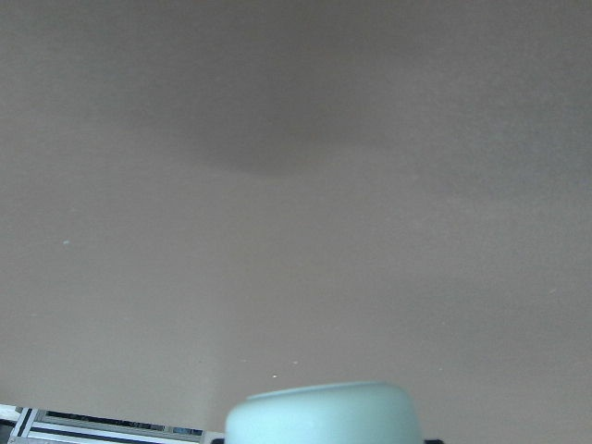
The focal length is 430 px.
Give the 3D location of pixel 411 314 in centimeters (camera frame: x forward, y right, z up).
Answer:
(28.6, 7.6, -6.0)

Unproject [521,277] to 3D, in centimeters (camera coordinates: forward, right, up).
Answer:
(23.8, 12.4, -2.9)

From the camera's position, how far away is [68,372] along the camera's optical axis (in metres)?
0.486

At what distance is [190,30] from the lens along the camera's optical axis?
0.152 metres

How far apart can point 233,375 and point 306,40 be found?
13.68 inches

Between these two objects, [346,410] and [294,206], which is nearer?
[346,410]

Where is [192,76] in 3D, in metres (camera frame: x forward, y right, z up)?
(0.167, -0.040, 0.058)

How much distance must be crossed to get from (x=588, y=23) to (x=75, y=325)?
407mm

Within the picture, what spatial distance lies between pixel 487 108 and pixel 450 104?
0.045ft

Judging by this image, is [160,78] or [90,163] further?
[90,163]

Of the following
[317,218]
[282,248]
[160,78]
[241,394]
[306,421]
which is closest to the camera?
[306,421]

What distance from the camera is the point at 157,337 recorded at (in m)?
0.373

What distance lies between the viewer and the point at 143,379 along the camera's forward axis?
0.469m

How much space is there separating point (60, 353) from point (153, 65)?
1.274 ft

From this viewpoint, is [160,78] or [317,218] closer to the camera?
[160,78]

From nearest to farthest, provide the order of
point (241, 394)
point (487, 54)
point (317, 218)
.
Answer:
point (487, 54)
point (317, 218)
point (241, 394)

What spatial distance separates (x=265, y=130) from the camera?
0.601 ft

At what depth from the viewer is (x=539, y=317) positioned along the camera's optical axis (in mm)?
267

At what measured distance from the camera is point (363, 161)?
0.189 metres

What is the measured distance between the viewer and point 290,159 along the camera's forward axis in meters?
0.194

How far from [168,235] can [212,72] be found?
117 mm

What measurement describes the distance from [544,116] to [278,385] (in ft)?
1.138

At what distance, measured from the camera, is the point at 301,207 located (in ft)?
0.718
